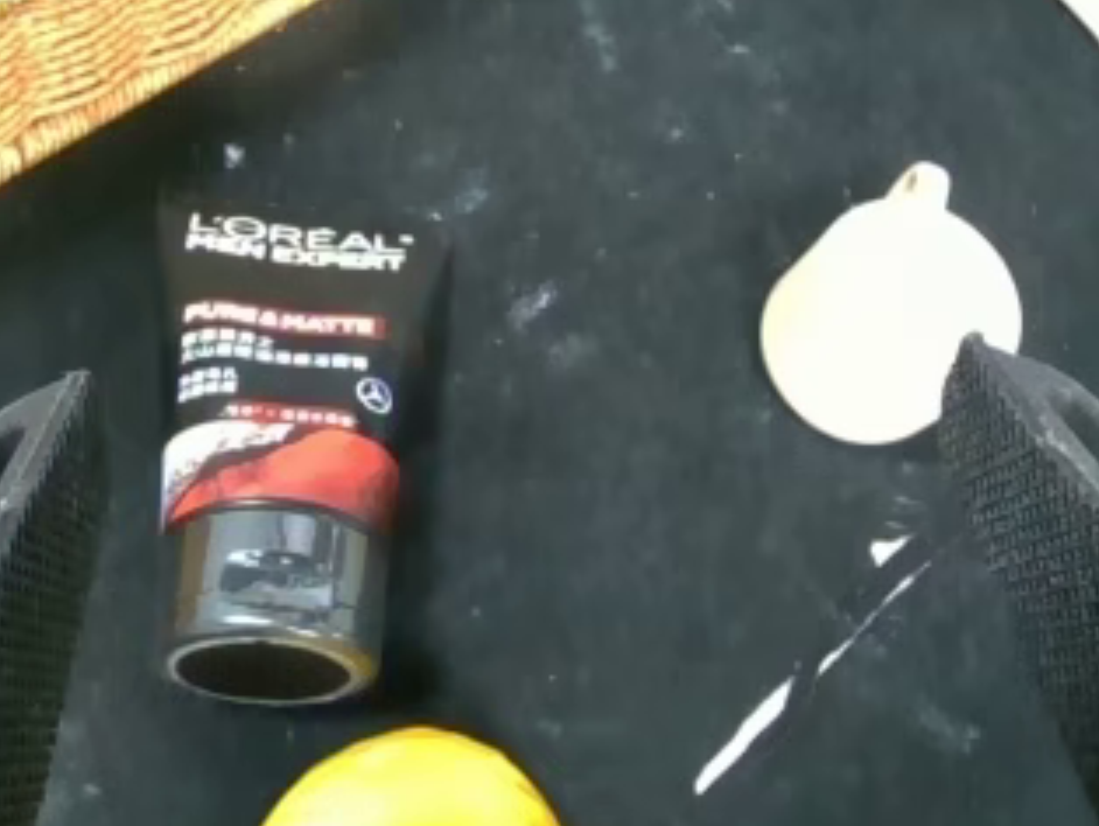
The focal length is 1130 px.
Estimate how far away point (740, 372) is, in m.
0.31
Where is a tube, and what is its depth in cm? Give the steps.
Position in the image: (295, 299)
Endpoints: (165, 449), (398, 475)
Apparent size = sqrt((398 - 165)^2 + (475 - 449)^2) = 234 px
True size ≈ 5.1 cm
Depth = focal length * true size / apparent size = 1130 * 5.1 / 234 = 24.6 cm
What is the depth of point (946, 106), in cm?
34.7
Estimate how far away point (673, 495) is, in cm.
29.4
